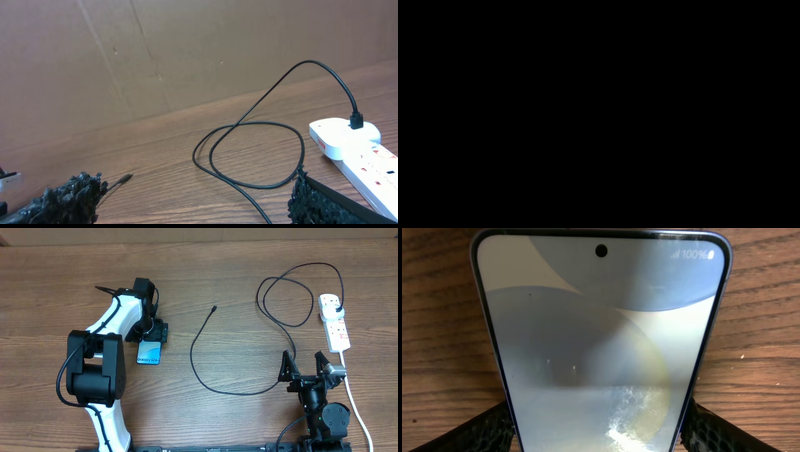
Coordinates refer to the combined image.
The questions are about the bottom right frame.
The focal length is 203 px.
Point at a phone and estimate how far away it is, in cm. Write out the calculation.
Position in the image: (601, 340)
Edges: (491, 339), (707, 342)
Size in pixels = √((707 − 491)² + (342 − 339)²) = 216 px
True size ≈ 7.9 cm
Distance = focal length × true size ÷ size in pixels = 203 × 7.9 ÷ 216 = 7.4 cm
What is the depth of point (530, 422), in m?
0.09
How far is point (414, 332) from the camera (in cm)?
7.8
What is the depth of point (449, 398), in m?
0.09
